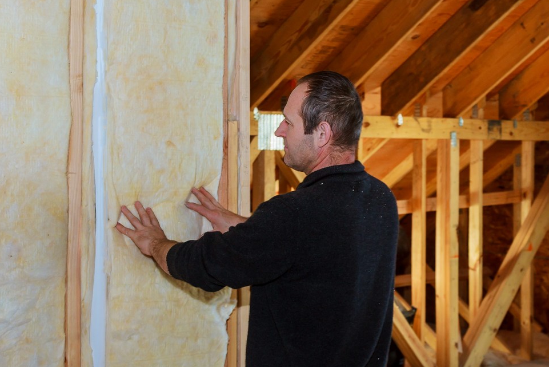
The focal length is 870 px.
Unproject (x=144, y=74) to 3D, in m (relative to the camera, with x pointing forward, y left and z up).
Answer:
(2.07, 0.31, 0.26)

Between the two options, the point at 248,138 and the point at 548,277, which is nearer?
the point at 248,138

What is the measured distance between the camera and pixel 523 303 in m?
7.23

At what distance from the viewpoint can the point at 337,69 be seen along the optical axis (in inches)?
225

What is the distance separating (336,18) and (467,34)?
1.15m

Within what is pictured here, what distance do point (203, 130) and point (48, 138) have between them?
414 millimetres

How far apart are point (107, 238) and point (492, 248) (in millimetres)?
6538

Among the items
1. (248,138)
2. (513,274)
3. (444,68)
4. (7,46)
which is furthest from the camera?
(513,274)

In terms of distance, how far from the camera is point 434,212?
7.95 meters

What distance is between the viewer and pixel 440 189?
6529mm

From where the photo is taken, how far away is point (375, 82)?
6.00 m

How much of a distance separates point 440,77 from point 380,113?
0.49 metres

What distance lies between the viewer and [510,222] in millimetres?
7913

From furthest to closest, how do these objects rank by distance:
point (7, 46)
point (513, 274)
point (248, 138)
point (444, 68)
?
point (513, 274)
point (444, 68)
point (248, 138)
point (7, 46)

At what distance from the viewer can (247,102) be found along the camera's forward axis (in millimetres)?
2319

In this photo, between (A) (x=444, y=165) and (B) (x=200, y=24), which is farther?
(A) (x=444, y=165)

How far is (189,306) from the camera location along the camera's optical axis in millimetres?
2183

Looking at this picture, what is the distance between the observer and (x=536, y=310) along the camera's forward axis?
8083 millimetres

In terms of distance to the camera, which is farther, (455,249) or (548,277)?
(548,277)

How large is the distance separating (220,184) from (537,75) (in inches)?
202

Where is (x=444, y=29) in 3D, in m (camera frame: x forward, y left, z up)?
(5.77, -1.15, 1.03)

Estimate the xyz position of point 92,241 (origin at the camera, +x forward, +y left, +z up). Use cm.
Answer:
(203, 42, -13)

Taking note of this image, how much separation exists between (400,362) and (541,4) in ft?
9.29
